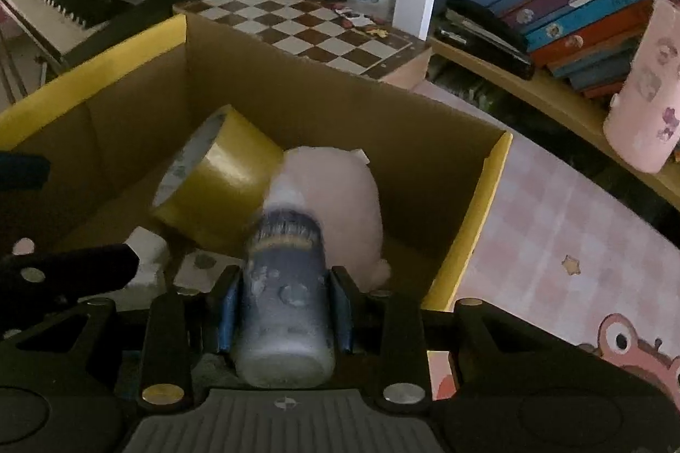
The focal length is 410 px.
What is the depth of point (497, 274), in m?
0.263
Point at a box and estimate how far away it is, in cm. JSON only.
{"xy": [490, 175], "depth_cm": 17.3}
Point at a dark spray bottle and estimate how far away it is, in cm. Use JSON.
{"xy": [284, 296], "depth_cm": 11.2}
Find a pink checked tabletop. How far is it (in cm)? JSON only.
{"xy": [589, 241], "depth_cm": 28.2}
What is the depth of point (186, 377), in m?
0.061
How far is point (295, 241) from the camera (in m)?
0.127
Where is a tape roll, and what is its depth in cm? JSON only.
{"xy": [216, 186], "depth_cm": 21.4}
